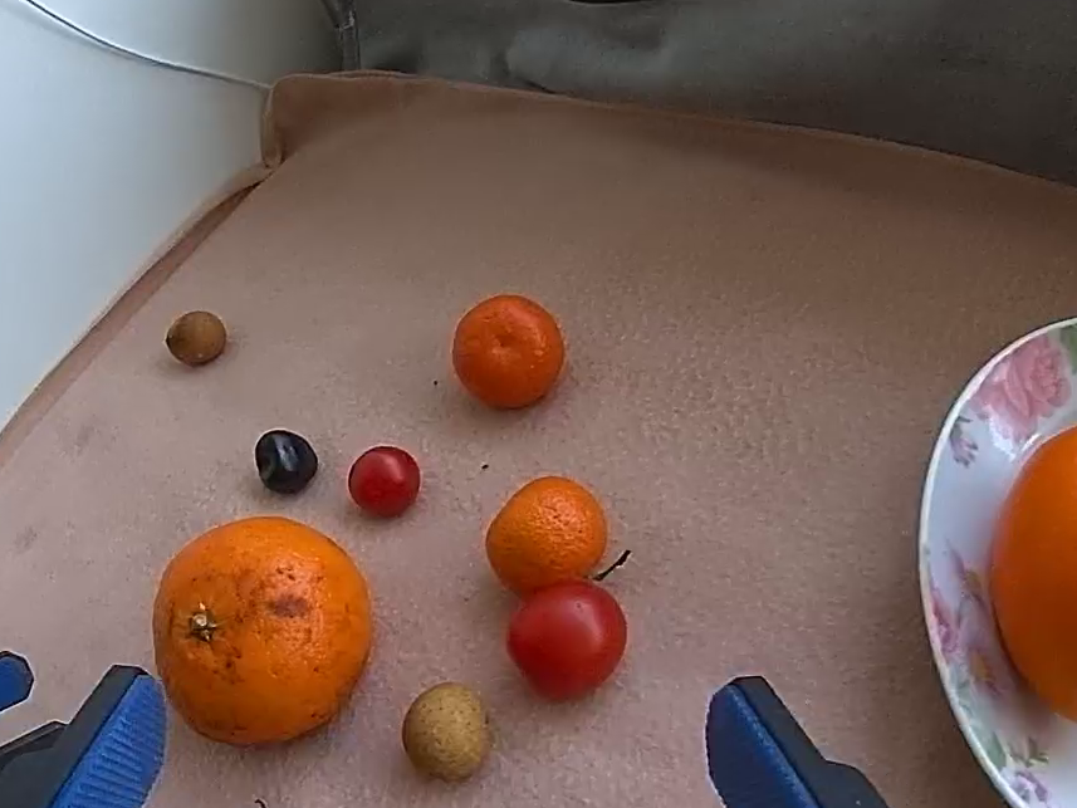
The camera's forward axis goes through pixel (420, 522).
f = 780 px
Q1. Where is the small tangerine located with respect to the camera? Answer as x, y, z in millimeters, with axes x right, y up, z forward.
A1. [33, -17, 219]

Q2. What is the position of the dark cherry in millimeters, measured from the camera along the axes x right, y up, z forward?
A2. [-55, 5, 295]

